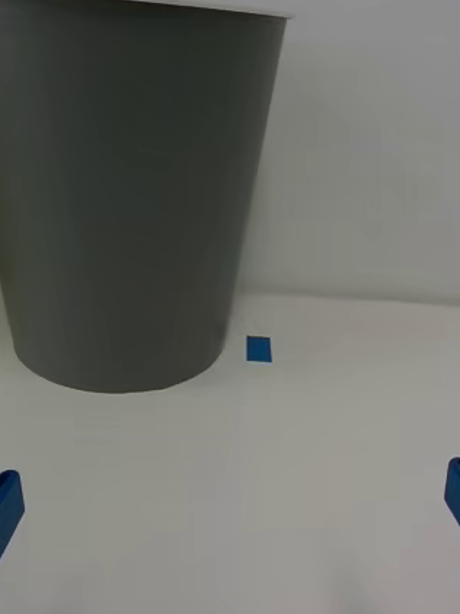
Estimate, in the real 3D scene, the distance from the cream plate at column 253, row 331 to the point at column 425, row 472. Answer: not found
What's the range from the camera to the point at column 418, row 469? Answer: 333 mm
Give a pixel on the gray bin, and its distance along the optical axis in millimetres. Answer: column 123, row 185, 304 mm
What's the camera depth reading for the point at column 40, row 31? Answer: 262 mm
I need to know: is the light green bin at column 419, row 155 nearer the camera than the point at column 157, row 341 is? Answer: no light green bin in this image
